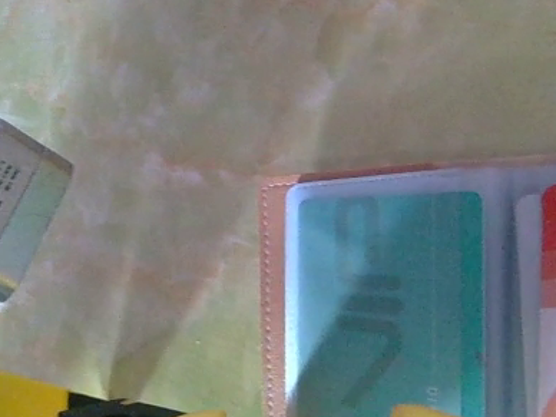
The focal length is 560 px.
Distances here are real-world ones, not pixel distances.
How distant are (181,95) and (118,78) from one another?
0.044m

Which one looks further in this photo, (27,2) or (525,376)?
(27,2)

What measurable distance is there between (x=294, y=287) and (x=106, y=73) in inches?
5.66

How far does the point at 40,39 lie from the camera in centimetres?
28.9

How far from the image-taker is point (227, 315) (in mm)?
192

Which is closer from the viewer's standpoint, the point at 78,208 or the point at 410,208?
the point at 410,208

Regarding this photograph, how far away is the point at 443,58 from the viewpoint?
0.148 metres

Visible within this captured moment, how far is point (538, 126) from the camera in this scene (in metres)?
0.131

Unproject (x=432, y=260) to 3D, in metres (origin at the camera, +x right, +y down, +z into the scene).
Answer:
(0.037, 0.012, 0.133)

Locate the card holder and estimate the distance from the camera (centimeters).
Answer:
(274,301), 17.5 centimeters

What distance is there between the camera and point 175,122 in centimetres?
21.7

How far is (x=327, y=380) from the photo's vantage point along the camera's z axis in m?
0.152

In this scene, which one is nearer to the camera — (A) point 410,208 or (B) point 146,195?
(A) point 410,208

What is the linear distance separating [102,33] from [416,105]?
16.2 centimetres

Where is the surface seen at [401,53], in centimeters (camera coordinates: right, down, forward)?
(3.5, -4.3, 15.6)

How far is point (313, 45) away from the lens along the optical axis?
176 millimetres

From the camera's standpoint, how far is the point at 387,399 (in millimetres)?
139

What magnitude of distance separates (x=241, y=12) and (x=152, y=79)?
51 millimetres
